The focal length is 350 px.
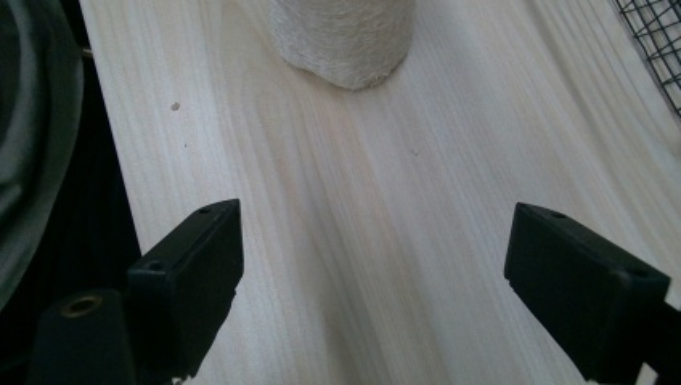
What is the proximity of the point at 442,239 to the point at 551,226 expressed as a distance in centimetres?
7.3

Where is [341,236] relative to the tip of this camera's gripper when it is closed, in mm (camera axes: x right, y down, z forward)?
(-8, 13, 39)

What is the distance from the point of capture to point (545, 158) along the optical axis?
0.156 meters

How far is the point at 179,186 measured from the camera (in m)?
0.156

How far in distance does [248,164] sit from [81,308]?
4.04 inches

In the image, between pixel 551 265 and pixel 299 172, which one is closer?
pixel 551 265

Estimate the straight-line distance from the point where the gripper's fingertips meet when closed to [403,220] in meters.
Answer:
0.044

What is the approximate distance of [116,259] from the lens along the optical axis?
0.236 m

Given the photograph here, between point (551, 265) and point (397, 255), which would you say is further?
point (397, 255)

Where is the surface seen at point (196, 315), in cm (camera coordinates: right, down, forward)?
(-2.9, 2.5, 7.0)

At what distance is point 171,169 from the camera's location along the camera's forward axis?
158 mm

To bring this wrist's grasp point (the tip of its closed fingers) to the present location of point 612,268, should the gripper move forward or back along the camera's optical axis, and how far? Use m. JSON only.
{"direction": "back", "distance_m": 0.049}

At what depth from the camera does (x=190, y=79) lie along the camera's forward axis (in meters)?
0.165

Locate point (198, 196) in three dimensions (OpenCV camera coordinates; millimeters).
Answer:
(-63, 2, 155)

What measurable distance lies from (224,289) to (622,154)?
0.175m

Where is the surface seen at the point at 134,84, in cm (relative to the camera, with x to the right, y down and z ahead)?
(-9.8, -5.2, 16.6)

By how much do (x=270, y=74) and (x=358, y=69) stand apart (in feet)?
0.151

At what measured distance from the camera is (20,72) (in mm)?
235

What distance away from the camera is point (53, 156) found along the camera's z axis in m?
0.238

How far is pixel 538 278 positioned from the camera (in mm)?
83

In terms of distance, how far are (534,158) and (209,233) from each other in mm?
142

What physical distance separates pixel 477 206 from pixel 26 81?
0.291 m

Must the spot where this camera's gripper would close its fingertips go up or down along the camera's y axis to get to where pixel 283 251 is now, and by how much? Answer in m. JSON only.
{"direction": "down", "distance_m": 0.019}

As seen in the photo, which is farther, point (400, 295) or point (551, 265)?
point (400, 295)

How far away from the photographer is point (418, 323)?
0.474 ft
